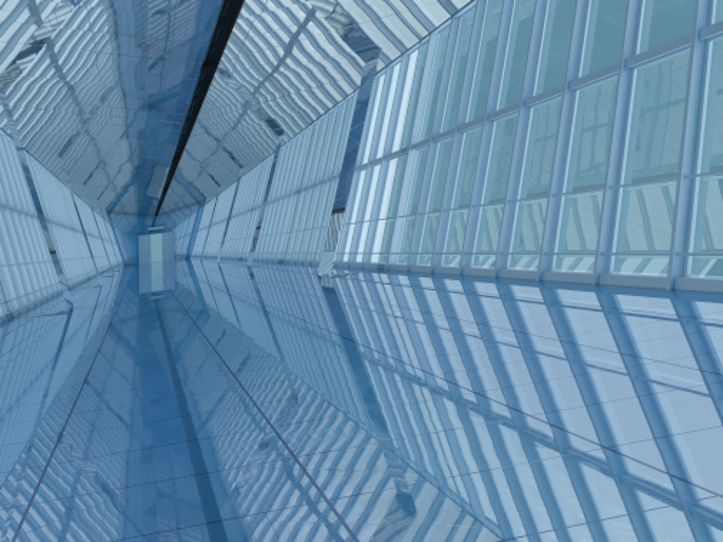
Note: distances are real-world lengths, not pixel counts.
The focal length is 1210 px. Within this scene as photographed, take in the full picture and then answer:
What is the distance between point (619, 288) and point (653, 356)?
542 cm

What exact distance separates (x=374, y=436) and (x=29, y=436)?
8.14 feet

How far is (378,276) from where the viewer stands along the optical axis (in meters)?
22.6

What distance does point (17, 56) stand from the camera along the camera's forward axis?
20896 mm

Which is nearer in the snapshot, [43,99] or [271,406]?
[271,406]

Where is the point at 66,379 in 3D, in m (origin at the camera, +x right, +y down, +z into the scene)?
(-2.26, 0.72, 10.77)

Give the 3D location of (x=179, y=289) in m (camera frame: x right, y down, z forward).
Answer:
(-3.98, 0.26, 29.59)

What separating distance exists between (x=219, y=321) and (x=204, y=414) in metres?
8.37

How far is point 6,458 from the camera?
6877mm

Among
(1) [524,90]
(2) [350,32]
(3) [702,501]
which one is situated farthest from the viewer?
(2) [350,32]

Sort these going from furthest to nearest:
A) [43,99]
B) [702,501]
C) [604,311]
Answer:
[43,99] → [604,311] → [702,501]

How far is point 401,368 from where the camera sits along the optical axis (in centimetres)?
833

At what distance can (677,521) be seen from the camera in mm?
3738

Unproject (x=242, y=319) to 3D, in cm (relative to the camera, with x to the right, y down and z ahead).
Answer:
(-135, 47, 1550)

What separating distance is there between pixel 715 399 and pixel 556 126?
26944 millimetres

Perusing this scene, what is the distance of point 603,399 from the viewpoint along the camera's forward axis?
19.6 feet

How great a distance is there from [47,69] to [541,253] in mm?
10713

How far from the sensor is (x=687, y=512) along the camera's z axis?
12.5 ft

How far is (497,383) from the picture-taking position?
6.99 meters

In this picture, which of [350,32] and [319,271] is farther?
[319,271]

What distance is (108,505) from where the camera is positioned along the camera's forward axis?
207 inches

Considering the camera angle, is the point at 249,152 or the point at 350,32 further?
the point at 249,152

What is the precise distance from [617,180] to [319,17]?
6.39 m
